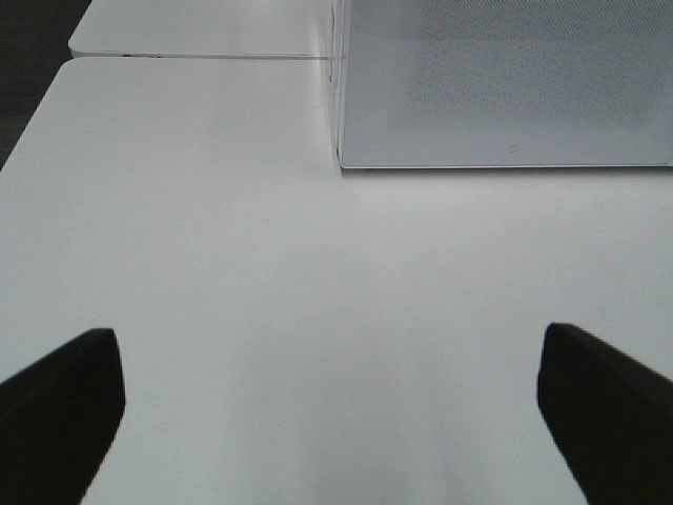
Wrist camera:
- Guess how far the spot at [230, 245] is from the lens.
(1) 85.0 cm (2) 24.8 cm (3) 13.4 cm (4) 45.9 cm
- (4) 45.9 cm
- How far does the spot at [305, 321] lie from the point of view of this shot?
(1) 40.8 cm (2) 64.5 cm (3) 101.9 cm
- (1) 40.8 cm
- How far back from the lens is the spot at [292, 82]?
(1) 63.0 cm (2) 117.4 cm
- (1) 63.0 cm
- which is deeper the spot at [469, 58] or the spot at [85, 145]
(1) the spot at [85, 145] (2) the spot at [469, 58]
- (1) the spot at [85, 145]
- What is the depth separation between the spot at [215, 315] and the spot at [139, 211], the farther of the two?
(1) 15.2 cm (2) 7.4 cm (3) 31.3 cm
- (2) 7.4 cm
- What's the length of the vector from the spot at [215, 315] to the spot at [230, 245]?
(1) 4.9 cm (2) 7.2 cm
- (2) 7.2 cm
